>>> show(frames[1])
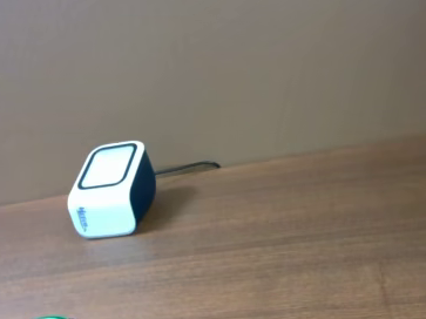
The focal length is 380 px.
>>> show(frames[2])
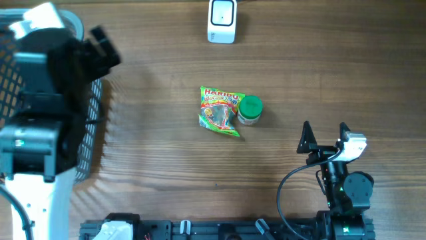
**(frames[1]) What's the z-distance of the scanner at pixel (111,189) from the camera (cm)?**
48.3

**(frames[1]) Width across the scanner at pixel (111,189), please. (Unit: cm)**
11.4

